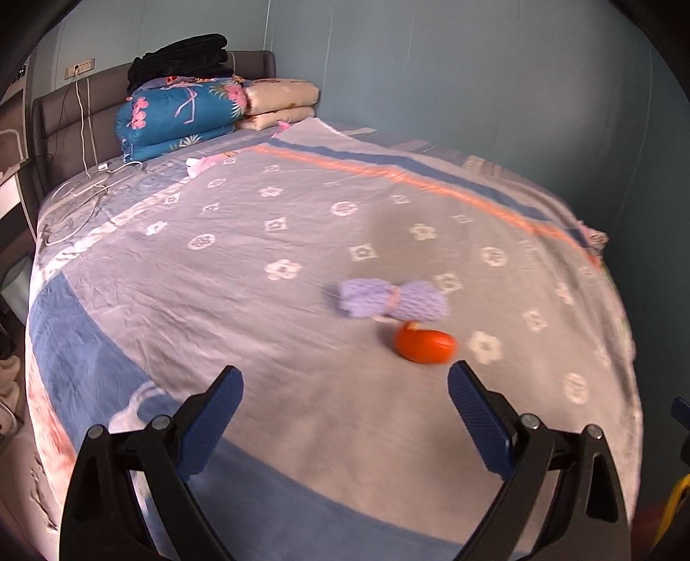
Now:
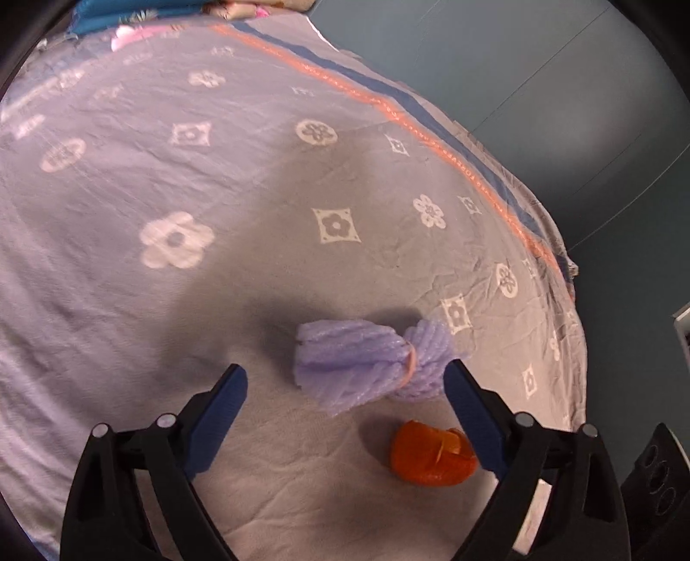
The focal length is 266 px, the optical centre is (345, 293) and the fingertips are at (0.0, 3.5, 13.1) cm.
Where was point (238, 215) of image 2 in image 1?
[310, 256]
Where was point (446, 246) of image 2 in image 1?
[436, 247]
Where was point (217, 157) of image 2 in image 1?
[293, 233]
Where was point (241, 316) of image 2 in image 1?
[317, 293]
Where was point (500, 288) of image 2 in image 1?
[486, 262]
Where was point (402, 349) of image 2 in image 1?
[389, 288]
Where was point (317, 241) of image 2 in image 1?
[352, 260]
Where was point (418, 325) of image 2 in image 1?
[407, 283]
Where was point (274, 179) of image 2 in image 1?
[325, 238]
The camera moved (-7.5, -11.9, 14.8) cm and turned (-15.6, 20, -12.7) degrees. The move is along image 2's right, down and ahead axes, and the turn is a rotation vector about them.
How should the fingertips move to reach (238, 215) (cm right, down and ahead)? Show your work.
Match in image 1: (310, 256)
Lens distortion: too large to triangulate
Depth ≈ 16.5 cm
Right of the camera ≈ -7.3 cm
Down from the camera ≈ -5.3 cm
Offset = (right, down, depth) - fingertips = (-7.3, -5.3, 16.5) - (0.0, 3.5, 13.1) = (-7.3, -8.8, 3.4) cm
Would the fingertips close on that exact spot? no
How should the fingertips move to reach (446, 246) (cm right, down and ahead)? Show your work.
Match in image 1: (436, 247)
Lens distortion: small
Without the rotation = (436, 247) rotated by (15.6, -20, 12.7) degrees = (359, 184)
Shift in x = 359 - 446 = -87 px
Pixels from centre = 359 - 345 = 14 px
Depth = (focal length * move right - pixels from centre * move ahead) / shift = (266 * (-7.5) - 14 * 14.8) / (-87) = (-1995 - 207.2) / (-87) = -2202.2 / (-87) = 25.3 cm
Right of the camera ≈ 10.3 cm
Down from the camera ≈ -4.8 cm
Offset = (right, down, depth) - fingertips = (10.3, -4.8, 25.3) - (0.0, 3.5, 13.1) = (10.3, -8.3, 12.2) cm
Would the fingertips close on that exact spot? no
